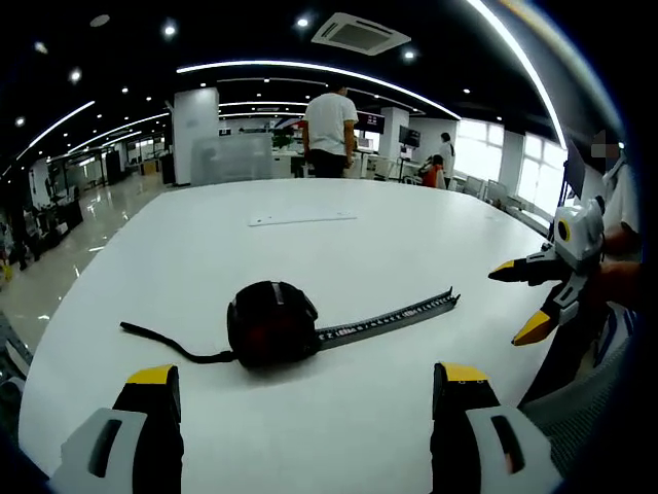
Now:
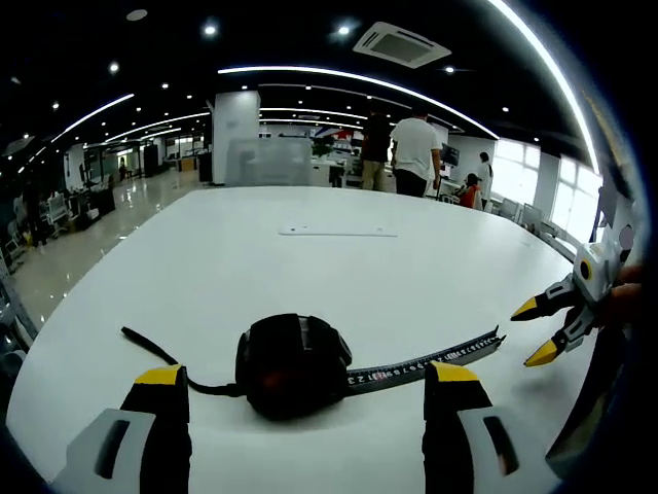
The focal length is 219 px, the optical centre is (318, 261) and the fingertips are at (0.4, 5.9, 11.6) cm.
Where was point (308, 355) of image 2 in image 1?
[282, 309]
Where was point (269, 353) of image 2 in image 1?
[253, 312]
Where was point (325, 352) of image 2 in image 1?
[295, 307]
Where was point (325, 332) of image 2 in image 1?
[293, 292]
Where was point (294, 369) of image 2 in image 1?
[275, 322]
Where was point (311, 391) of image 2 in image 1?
[289, 344]
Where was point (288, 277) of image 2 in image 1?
[260, 260]
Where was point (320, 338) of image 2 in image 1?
[291, 295]
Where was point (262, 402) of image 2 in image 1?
[252, 360]
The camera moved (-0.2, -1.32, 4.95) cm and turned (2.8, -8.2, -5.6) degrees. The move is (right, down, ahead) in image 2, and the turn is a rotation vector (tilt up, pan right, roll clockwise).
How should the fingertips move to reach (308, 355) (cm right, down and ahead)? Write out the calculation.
In image 1: (282, 309)
Lens distortion: too large to triangulate
Estimated depth: about 13.6 cm
Right of the camera: about -0.7 cm
Down from the camera: about 6.3 cm
Offset = (right, down, depth) - fingertips = (-0.7, 6.3, 13.6) - (0.4, 5.9, 11.6) = (-1.1, 0.4, 2.0) cm
Would the fingertips close on that exact spot? no
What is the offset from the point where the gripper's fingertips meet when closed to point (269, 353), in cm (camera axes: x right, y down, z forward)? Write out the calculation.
In image 1: (253, 312)
Lens distortion: too large to triangulate
Estimated depth: about 13.7 cm
Right of the camera: about -3.3 cm
Down from the camera: about 6.3 cm
Offset = (right, down, depth) - fingertips = (-3.3, 6.3, 13.7) - (0.4, 5.9, 11.6) = (-3.7, 0.4, 2.1) cm
Would the fingertips close on that exact spot? no
